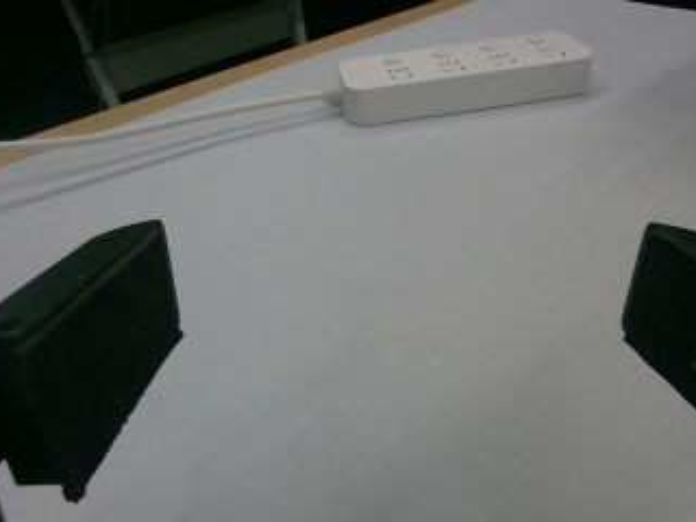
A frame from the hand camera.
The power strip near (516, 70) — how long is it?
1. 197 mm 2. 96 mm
1
